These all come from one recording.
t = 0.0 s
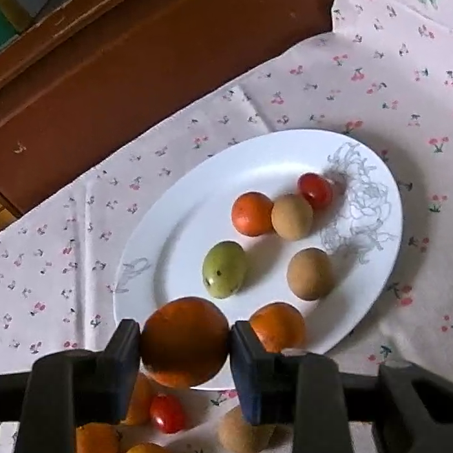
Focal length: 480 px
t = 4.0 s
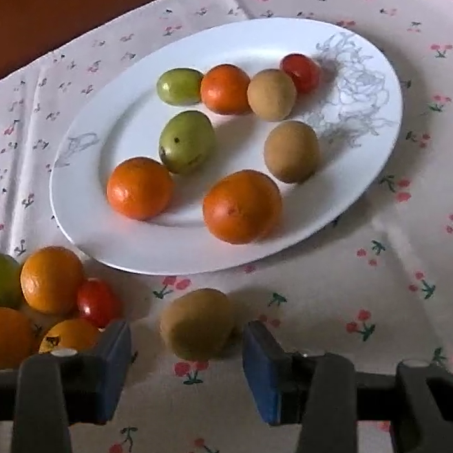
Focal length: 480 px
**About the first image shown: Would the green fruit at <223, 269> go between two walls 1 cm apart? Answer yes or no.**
no

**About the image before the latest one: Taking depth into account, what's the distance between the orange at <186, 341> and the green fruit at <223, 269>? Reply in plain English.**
The orange at <186, 341> and the green fruit at <223, 269> sit about 15.3 cm from each other.

